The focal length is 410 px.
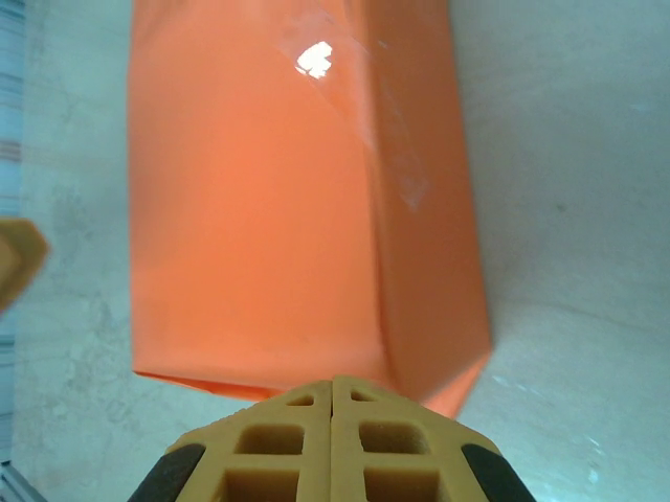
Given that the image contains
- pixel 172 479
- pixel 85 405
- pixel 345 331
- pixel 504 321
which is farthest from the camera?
pixel 85 405

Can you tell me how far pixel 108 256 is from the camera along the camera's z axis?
1.280 feet

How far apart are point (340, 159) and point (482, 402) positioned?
0.110 meters

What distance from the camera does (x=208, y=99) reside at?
0.539ft

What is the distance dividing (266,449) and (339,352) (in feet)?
0.131

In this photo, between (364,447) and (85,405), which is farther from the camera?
(85,405)

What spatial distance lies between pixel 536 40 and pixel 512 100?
0.074 feet

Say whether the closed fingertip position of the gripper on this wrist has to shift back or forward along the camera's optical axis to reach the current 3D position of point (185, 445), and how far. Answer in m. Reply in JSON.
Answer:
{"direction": "back", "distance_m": 0.030}

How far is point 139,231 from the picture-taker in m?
0.196

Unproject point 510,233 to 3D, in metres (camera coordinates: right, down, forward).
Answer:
(0.067, -0.006, 0.155)

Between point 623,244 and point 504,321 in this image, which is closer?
point 623,244

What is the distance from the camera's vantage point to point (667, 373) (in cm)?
12.4

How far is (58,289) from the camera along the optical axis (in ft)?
1.573

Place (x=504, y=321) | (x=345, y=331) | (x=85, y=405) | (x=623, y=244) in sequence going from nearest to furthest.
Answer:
(x=345, y=331) → (x=623, y=244) → (x=504, y=321) → (x=85, y=405)

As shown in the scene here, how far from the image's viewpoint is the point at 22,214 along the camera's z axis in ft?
1.942

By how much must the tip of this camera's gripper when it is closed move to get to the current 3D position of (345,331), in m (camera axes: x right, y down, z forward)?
(0.003, -0.012, 0.016)

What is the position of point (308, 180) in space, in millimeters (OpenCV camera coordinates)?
(-7, -20, 124)

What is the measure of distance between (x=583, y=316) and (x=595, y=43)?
0.305 ft

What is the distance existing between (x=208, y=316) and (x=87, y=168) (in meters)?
0.368

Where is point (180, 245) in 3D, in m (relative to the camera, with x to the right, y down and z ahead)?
(-0.064, -0.001, 0.172)

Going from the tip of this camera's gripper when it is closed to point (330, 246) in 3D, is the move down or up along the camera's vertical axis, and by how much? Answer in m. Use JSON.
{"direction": "up", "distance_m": 0.034}

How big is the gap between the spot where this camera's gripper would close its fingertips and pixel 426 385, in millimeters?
35

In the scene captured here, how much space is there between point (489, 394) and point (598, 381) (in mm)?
38

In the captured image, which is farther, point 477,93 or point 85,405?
point 85,405

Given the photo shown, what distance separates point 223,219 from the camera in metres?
0.153

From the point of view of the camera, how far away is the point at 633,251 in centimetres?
13.0

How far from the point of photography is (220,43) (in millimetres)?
162
